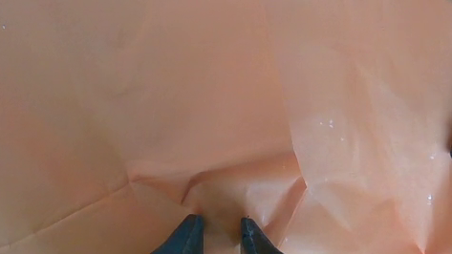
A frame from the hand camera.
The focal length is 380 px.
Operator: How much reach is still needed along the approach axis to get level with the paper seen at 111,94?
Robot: 24 millimeters
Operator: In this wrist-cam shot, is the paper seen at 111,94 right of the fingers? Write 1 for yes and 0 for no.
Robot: 0
